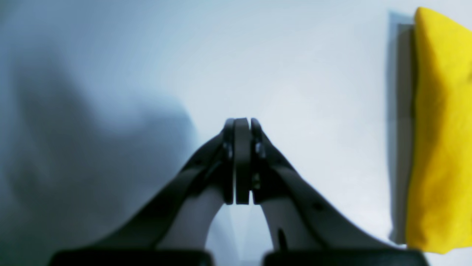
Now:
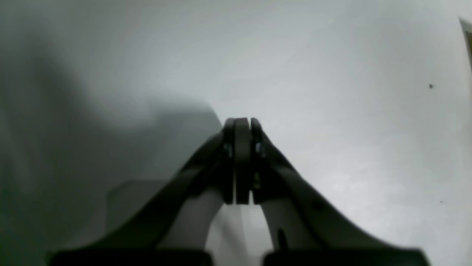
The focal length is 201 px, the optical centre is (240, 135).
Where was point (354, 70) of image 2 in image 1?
[364, 83]
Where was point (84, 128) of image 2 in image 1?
[152, 129]
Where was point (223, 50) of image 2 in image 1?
[258, 70]
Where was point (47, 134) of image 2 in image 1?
[124, 133]
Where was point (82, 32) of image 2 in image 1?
[152, 58]
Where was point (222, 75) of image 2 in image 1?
[257, 88]
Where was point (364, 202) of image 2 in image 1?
[376, 191]
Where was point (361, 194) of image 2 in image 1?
[374, 184]
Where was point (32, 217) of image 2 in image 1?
[109, 196]
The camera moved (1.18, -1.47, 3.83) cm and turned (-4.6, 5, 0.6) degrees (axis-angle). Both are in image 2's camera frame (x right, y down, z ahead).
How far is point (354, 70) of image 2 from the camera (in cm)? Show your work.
Match in image 1: (364, 83)
Lens distortion: small
With the camera's turn undone = (364, 83) rotated by (4.6, -5, -0.6) degrees = (343, 67)
Shift in x = 343 − 354 = -11 px
Pixels from centre = 343 − 240 = 103 px
Depth = (focal length × move right − pixels from centre × move ahead) ÷ shift = (201 × 1.18 − 103 × 3.83) ÷ (-11) = (237.18 − 394.49) ÷ (-11) = -157.31 ÷ (-11) = 14.3 cm
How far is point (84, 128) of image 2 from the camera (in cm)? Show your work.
Match in image 1: (152, 129)
Lens distortion: small
With the camera's turn undone = (152, 129) rotated by (4.6, -5, -0.6) degrees = (129, 113)
Shift in x = 129 − 84 = 45 px
Pixels from centre = 129 − 240 = -111 px
Depth = (focal length × move right − pixels from centre × move ahead) ÷ shift = (201 × 1.18 − (-111) × 3.83) ÷ 45 = (237.18 − (-425.13)) ÷ 45 = 662.31 ÷ 45 = 14.7 cm
